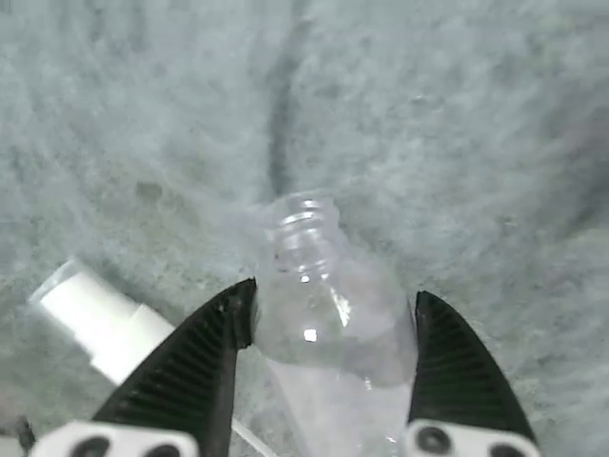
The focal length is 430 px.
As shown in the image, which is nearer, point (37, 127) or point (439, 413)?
point (439, 413)

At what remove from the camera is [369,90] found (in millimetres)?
115

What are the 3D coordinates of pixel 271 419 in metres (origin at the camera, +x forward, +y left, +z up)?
(0.164, 0.016, -0.072)

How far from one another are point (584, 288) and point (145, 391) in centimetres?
13.1

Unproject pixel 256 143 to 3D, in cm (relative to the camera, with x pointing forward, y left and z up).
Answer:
(12.2, 1.6, 2.4)

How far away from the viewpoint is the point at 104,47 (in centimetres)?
11.3

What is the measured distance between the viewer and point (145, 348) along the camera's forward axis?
0.135 m

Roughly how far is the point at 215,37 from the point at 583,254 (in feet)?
0.407

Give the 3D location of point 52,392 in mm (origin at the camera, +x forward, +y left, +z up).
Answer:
(163, 99, -62)

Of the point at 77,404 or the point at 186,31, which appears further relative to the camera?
the point at 77,404

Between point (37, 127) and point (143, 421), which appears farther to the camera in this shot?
point (37, 127)

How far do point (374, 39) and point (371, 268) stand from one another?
0.063 metres

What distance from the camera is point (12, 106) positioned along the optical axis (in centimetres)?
12.0

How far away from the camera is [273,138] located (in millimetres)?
121

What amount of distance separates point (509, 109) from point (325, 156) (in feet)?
0.167

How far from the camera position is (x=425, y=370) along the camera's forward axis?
0.319 ft

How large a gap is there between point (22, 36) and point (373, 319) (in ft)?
0.399

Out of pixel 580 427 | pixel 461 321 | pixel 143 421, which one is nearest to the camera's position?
pixel 143 421

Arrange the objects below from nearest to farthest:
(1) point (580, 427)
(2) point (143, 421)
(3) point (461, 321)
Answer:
(2) point (143, 421), (3) point (461, 321), (1) point (580, 427)

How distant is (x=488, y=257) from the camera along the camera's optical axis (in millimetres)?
134

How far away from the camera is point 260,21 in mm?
109

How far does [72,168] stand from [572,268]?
155 mm

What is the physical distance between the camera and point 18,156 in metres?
0.126
